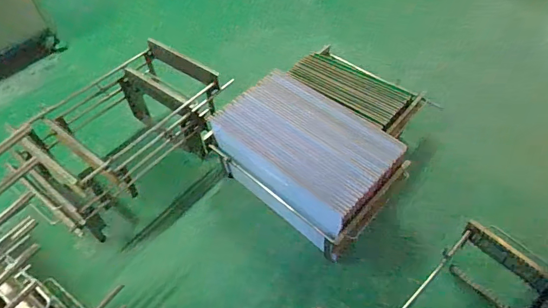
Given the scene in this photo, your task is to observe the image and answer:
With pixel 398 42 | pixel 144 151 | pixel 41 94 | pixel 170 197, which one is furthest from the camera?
pixel 41 94

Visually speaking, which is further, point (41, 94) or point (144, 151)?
point (41, 94)

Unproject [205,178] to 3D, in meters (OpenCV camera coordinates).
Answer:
(-0.295, 0.104, 1.737)

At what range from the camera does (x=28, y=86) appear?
2.219 meters

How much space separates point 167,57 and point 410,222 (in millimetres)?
1290

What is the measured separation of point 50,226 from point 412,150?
5.030ft

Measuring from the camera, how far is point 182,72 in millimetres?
1838

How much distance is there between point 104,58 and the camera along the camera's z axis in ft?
8.596

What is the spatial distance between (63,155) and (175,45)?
128.8 cm

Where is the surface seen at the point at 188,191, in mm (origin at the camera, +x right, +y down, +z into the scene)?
(-361, 161, 1723)

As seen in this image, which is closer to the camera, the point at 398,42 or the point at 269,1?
the point at 398,42

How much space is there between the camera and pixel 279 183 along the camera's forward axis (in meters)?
1.508

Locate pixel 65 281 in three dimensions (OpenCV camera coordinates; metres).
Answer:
(-0.755, 0.460, 1.494)

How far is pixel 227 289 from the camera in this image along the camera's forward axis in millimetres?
1438

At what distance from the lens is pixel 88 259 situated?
1538 mm

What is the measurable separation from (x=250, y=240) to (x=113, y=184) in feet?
1.752

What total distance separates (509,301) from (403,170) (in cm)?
60.0

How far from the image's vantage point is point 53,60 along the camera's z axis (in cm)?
227.7

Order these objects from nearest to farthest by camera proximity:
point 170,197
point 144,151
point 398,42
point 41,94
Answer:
point 144,151 < point 170,197 < point 398,42 < point 41,94

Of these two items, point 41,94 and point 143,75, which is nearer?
point 143,75

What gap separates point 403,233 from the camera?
1.647 meters

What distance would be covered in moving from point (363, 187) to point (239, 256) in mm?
554

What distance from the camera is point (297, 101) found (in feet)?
5.212
